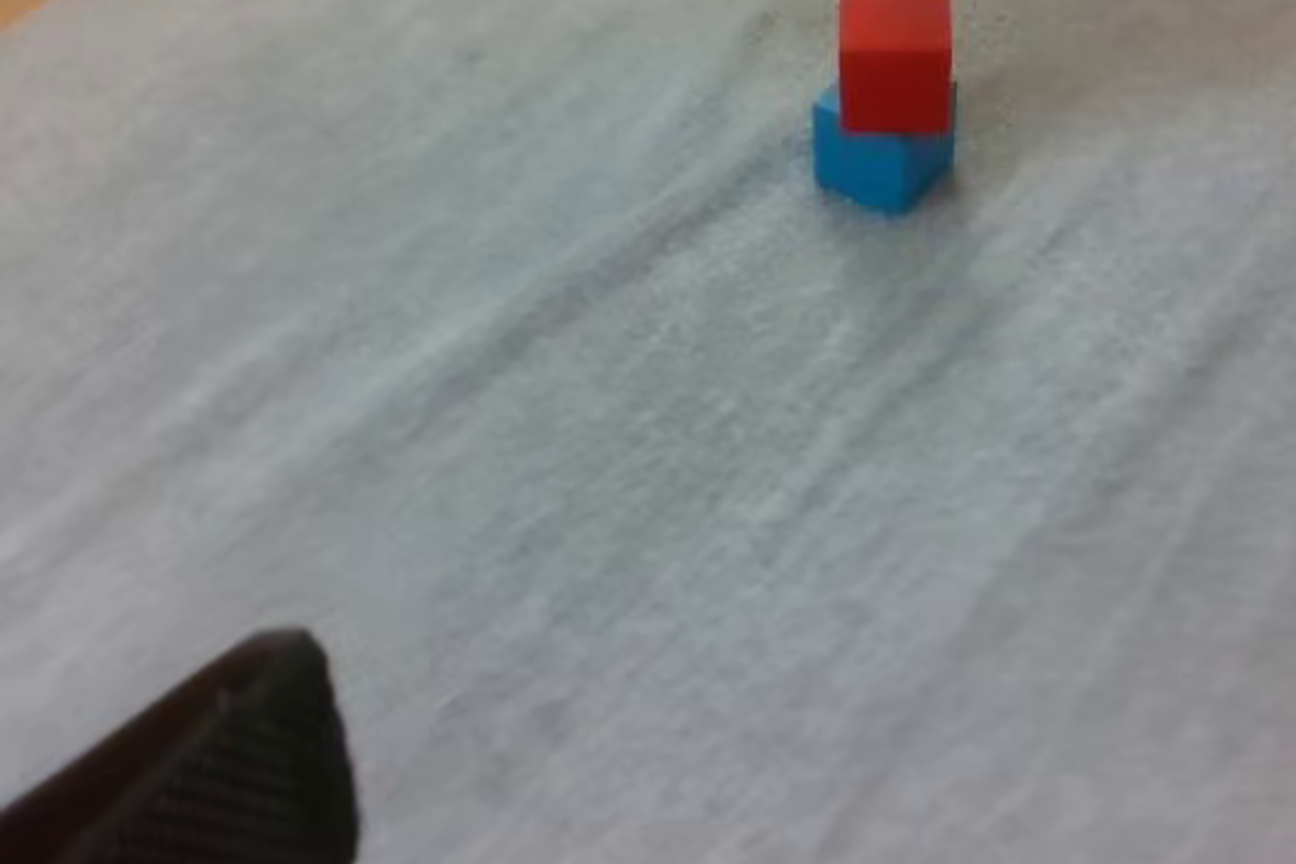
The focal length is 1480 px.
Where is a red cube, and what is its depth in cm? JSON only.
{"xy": [896, 23], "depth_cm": 51.0}
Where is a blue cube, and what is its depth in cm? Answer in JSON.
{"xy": [882, 174], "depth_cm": 54.0}
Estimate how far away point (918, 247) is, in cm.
53.7
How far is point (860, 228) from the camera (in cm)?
54.6
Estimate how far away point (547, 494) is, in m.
0.472
